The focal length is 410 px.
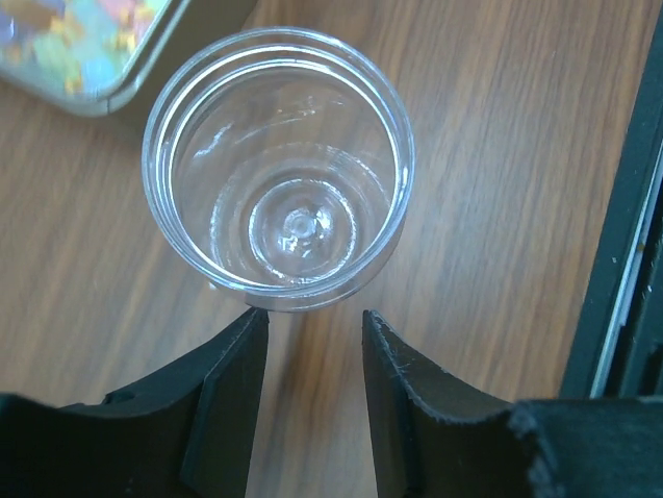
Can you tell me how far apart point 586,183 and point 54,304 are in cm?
29.6

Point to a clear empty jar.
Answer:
[280, 165]

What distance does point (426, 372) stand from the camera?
0.09 m

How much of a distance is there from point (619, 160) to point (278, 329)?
0.21 m

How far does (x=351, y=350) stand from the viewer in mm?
213

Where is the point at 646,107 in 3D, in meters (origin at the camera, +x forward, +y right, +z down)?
(0.231, 0.183, -0.082)

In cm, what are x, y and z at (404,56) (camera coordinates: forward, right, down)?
(22.8, 4.1, -10.9)

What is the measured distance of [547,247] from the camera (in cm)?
22.1

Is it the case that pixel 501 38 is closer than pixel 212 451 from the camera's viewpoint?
No

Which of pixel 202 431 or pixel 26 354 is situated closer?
pixel 202 431

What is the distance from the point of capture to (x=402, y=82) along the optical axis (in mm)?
227

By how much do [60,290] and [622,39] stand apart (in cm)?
34.4

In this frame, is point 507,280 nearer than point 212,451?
No

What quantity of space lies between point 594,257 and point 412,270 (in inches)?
4.07

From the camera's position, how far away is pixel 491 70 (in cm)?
22.9

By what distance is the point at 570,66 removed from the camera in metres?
0.23

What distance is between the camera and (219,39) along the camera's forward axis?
21.2cm

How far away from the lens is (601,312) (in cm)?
21.9
